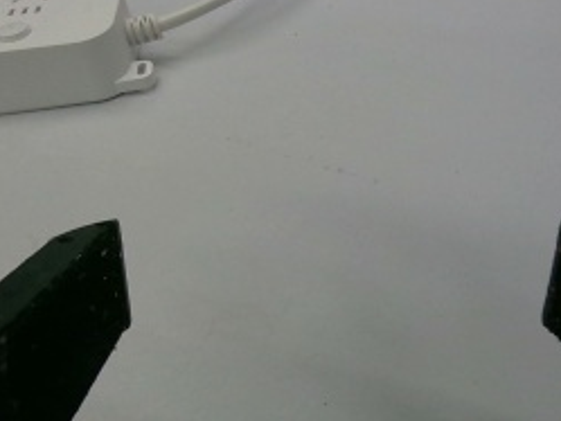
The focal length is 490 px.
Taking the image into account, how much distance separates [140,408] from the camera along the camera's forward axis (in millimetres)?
132

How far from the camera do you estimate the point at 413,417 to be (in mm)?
125

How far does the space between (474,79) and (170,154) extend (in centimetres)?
14.7

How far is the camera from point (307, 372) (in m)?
0.136

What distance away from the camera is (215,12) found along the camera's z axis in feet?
0.999

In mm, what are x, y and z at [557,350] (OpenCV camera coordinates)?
(79, 40, 136)

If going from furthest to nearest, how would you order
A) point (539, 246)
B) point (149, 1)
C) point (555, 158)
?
point (149, 1) > point (555, 158) > point (539, 246)

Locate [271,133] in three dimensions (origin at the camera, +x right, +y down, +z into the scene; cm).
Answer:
(-0.4, -3.3, 21.4)

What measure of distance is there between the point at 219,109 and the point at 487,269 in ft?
0.449

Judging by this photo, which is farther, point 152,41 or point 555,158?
point 152,41

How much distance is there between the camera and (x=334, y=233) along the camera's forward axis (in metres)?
0.172

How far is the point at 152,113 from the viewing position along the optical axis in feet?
0.756

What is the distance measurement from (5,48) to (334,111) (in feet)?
0.486

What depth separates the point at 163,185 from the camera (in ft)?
0.636

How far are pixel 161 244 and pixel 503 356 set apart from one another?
0.115m

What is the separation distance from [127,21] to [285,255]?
15.9 centimetres

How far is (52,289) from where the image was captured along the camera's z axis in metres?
0.071

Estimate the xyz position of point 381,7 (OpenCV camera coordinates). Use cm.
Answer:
(6.1, -12.2, 29.6)

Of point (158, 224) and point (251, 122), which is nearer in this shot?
point (158, 224)

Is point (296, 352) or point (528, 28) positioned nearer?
point (296, 352)

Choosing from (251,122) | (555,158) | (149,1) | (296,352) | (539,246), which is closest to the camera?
(296,352)

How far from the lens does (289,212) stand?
0.180 meters

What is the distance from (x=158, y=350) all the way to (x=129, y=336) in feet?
0.036
